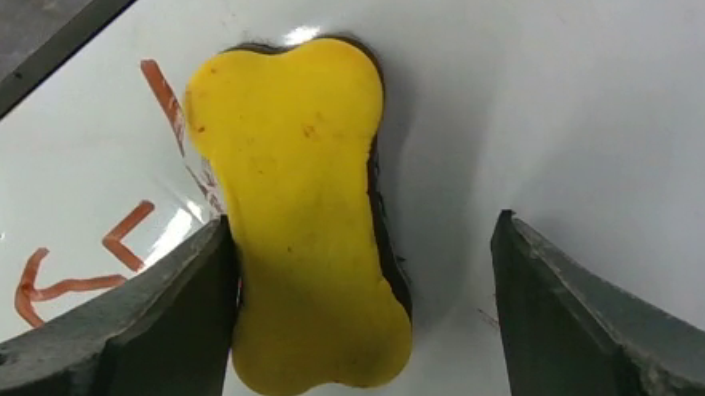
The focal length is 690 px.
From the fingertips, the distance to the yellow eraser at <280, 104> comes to 4 centimeters.
